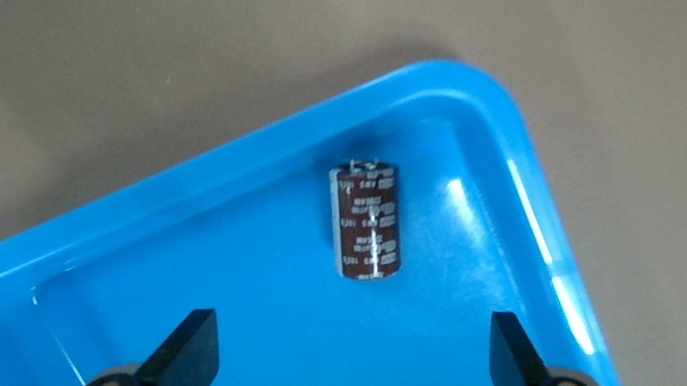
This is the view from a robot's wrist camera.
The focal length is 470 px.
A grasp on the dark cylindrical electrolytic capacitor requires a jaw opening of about 2.7 cm.
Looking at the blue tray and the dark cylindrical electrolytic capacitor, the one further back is the blue tray.
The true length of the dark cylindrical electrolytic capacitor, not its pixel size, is 4.9 cm.
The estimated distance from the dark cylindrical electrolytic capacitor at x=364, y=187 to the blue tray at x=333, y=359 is 10.1 cm.
